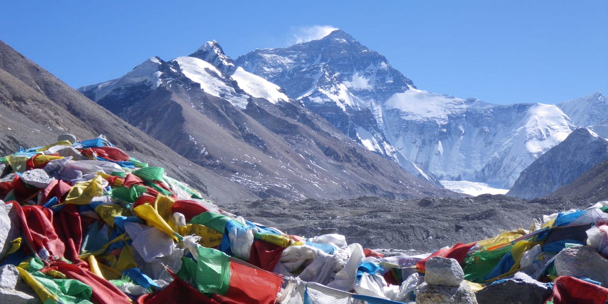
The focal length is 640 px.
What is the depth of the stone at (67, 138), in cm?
1167.2
